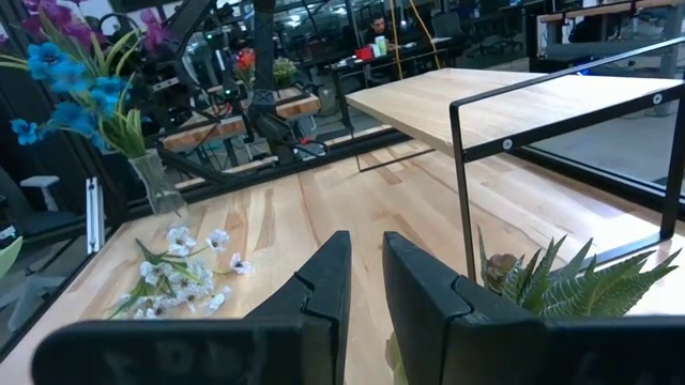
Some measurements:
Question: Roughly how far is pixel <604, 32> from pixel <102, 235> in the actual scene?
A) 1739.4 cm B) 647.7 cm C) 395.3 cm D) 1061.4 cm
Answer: C

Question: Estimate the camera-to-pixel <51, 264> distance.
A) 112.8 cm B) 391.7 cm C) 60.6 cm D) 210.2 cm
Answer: C

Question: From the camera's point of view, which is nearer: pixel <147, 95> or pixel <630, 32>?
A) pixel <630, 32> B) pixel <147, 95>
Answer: B

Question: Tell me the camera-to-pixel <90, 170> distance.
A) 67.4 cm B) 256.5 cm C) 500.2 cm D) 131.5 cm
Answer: A

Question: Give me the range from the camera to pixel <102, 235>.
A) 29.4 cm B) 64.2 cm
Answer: B

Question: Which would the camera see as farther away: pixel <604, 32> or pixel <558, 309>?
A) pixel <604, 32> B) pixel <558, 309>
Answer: A

